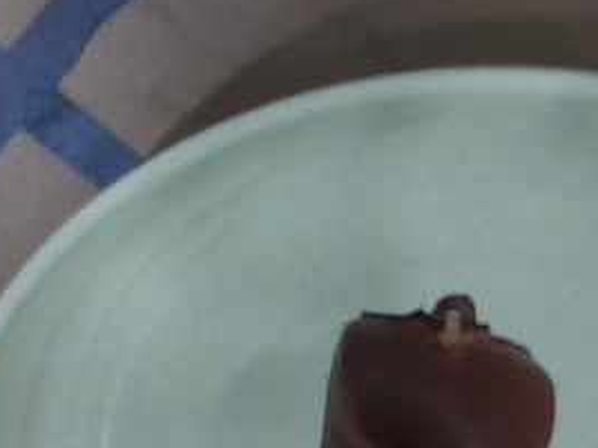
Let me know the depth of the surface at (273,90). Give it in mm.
Roughly 176mm.
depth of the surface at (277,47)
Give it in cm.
That's 17.2cm.
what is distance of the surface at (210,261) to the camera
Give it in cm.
It's about 18.9cm away.
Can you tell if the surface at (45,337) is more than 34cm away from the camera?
nope
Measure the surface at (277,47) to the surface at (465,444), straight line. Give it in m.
roughly 0.077m
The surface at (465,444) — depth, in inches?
Depth: 4.9in.
